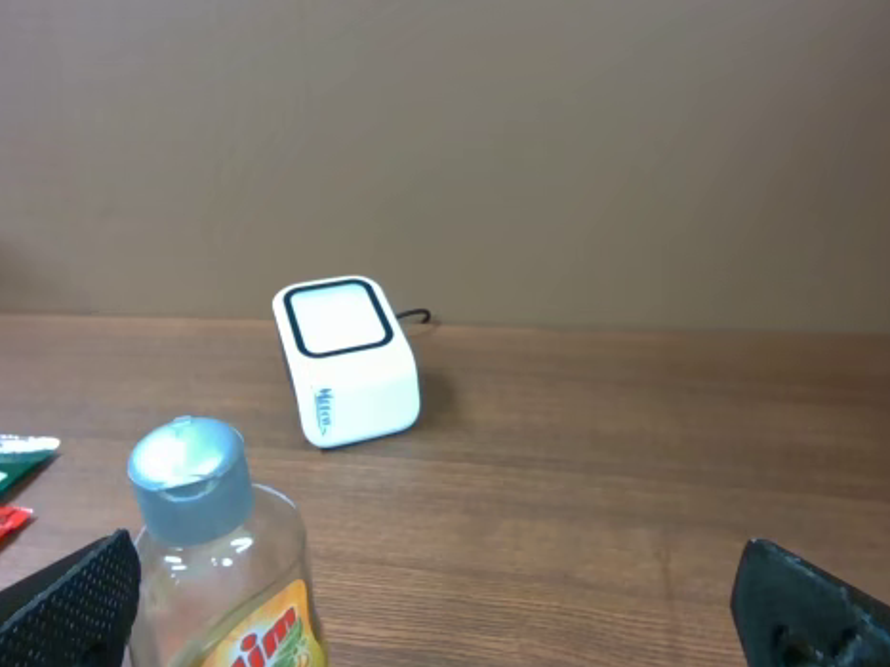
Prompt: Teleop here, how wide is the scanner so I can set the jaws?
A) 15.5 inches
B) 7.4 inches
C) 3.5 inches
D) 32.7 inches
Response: C

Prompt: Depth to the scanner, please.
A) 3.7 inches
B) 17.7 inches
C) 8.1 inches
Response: B

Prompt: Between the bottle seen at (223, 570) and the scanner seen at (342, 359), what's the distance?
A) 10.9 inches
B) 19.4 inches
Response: A

